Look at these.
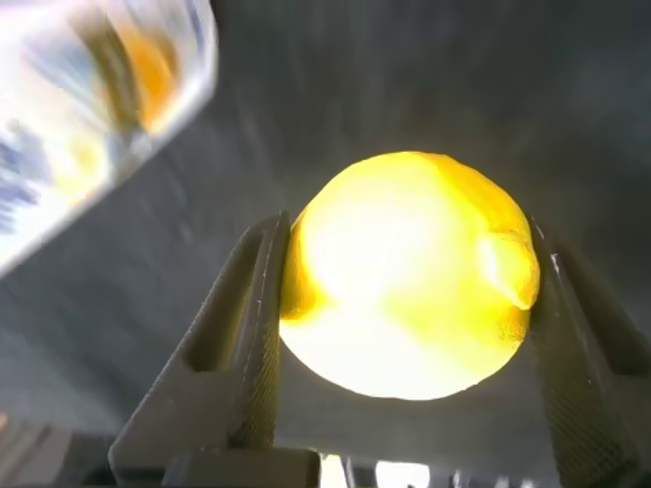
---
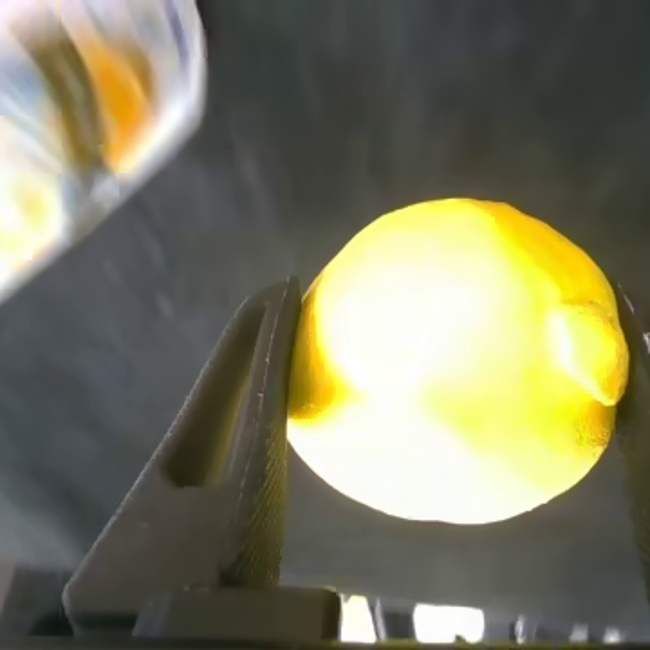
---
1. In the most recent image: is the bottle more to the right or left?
left
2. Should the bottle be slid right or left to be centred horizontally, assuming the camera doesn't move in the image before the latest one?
right
